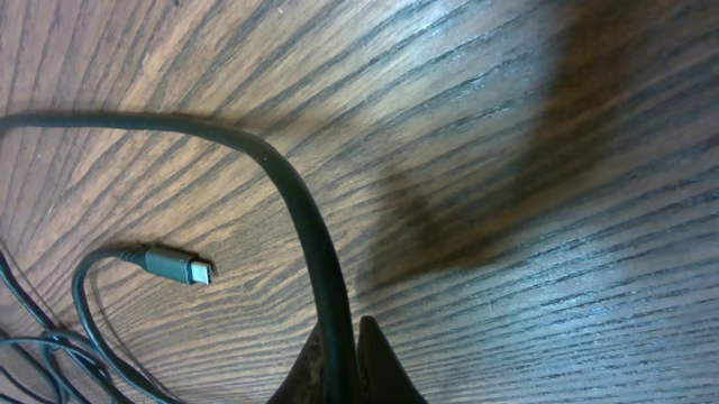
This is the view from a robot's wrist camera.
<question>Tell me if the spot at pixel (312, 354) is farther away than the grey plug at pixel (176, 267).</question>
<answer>No</answer>
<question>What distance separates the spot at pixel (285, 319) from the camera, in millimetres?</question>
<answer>Estimated at 132 mm.</answer>
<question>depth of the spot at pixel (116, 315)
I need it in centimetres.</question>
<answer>I'd say 19.0 cm.</answer>
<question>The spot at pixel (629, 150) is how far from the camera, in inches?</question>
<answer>Roughly 2.6 in.</answer>
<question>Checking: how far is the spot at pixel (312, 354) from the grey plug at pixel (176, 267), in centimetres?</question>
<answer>They're about 9.0 cm apart.</answer>
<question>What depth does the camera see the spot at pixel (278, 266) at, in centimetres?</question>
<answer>The camera is 12.0 cm from the spot at pixel (278, 266).</answer>
